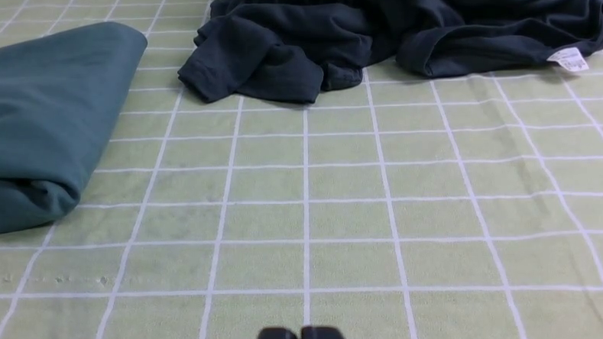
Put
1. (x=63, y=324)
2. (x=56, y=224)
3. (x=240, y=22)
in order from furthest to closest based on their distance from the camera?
(x=240, y=22) > (x=56, y=224) > (x=63, y=324)

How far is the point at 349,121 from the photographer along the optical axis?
0.502 m

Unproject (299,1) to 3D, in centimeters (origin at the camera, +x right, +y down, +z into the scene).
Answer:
(-0.1, -13.4, 56.0)

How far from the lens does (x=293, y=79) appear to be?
52.7 centimetres

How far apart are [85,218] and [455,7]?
1.079ft

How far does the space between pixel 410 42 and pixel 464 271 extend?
0.235 m

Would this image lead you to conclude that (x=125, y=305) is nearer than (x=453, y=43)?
Yes

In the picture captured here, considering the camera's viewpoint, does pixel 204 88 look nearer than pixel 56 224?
No

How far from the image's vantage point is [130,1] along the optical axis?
0.736m

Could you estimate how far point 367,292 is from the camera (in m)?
0.354

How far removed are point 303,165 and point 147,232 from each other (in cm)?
11.3

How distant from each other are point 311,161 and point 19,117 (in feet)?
0.600

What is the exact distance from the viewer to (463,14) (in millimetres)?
563

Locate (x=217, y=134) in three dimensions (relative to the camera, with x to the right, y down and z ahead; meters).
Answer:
(-0.060, -0.025, 0.497)

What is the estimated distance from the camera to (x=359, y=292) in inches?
13.96

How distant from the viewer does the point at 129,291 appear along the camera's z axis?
363mm

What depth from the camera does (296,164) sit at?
45.8 centimetres

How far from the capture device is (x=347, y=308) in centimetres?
34.5

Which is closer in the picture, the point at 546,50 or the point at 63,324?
the point at 63,324

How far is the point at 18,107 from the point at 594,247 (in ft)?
1.109

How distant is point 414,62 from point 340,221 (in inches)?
7.46

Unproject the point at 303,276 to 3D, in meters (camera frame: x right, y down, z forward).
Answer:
(0.001, 0.057, 0.366)

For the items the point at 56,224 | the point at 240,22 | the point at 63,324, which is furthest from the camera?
the point at 240,22
